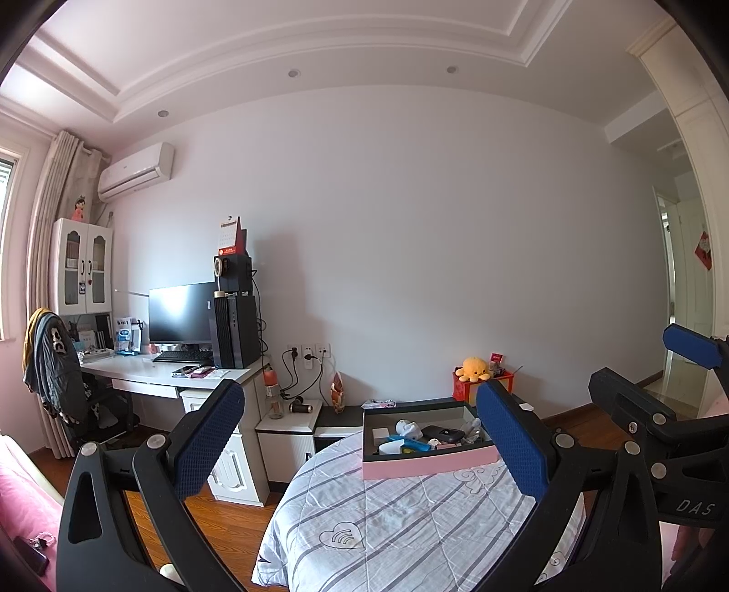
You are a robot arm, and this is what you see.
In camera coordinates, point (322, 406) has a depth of 1.59 meters.
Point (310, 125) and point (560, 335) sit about 2.27 meters from each other.
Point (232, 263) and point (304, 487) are 1.19 meters apart.
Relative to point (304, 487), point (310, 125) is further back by 1.19 meters.
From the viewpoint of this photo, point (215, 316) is 1.26 meters away.
